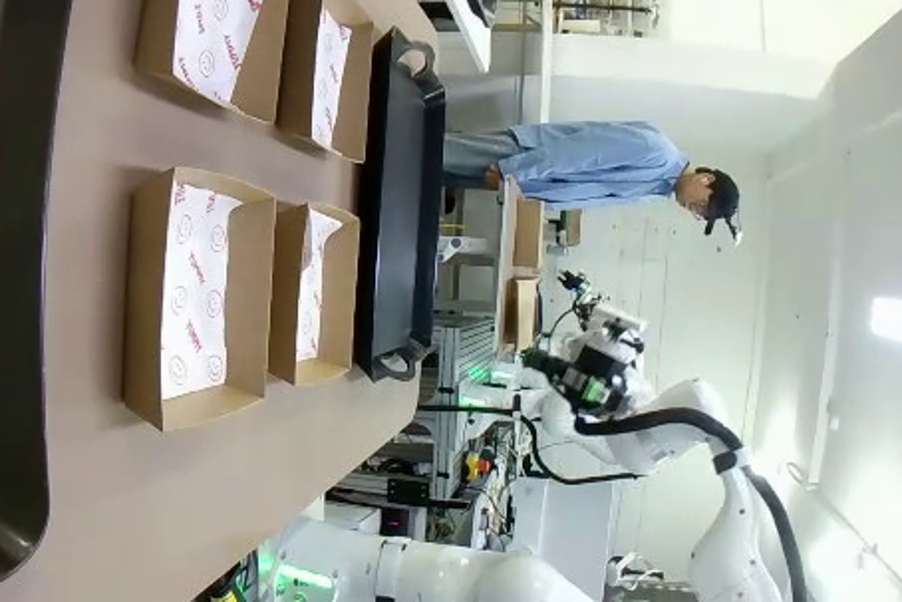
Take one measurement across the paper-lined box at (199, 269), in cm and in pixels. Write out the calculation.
Physical size ≈ 15.7 cm
Edge pixels: (190, 425), (205, 171)
Apparent size = sqrt((205 - 190)^2 + (425 - 171)^2) = 254 px
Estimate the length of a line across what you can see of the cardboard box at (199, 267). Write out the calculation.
Physical size ≈ 15.7 cm
Edge pixels: (190, 425), (205, 171)
Apparent size = sqrt((205 - 190)^2 + (425 - 171)^2) = 254 px
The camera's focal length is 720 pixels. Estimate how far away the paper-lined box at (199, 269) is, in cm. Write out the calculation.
Distance from the camera = focal length * physical size / apparent size = 720 * 15.7 / 254 = 44.5 cm
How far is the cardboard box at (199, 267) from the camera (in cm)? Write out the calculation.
Distance from the camera = focal length * physical size / apparent size = 720 * 15.7 / 254 = 44.5 cm
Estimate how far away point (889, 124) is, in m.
2.879
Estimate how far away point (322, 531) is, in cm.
100.5
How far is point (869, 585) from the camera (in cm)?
297.7
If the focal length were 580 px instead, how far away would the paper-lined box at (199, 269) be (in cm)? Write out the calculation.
Distance from the camera = focal length * physical size / apparent size = 580 * 15.7 / 254 = 35.9 cm
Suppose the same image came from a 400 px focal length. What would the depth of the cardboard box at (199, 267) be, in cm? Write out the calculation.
Distance from the camera = focal length * physical size / apparent size = 400 * 15.7 / 254 = 24.7 cm
